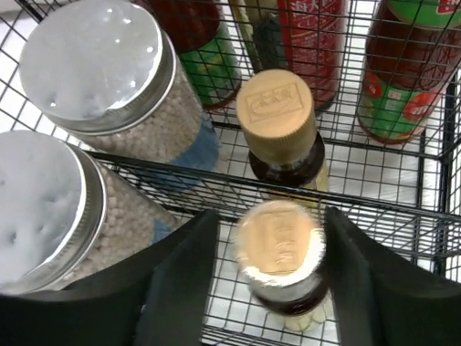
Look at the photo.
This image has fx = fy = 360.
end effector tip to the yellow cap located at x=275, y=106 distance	4.7 centimeters
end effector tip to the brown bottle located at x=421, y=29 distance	10.5 centimeters
